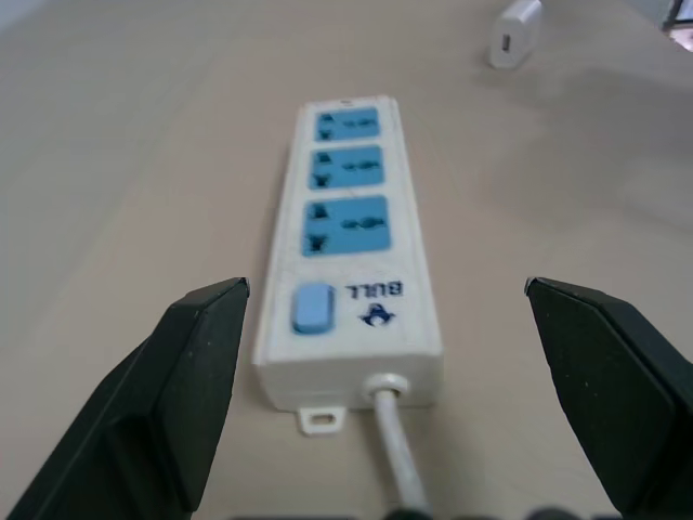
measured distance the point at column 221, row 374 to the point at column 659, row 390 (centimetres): 7
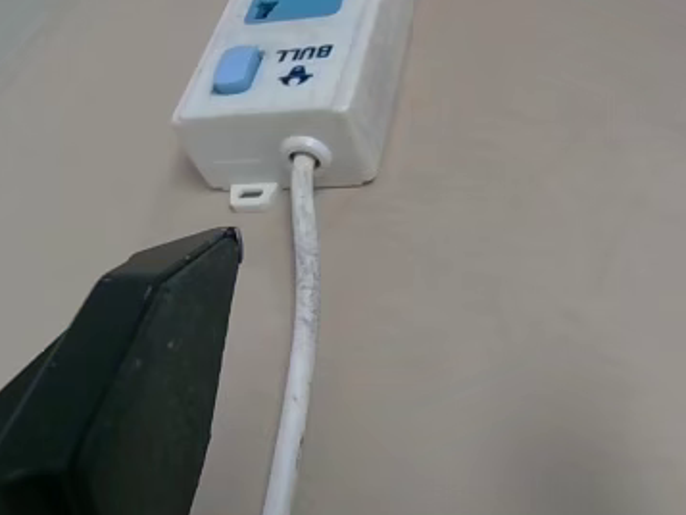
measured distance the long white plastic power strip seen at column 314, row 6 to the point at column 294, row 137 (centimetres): 5
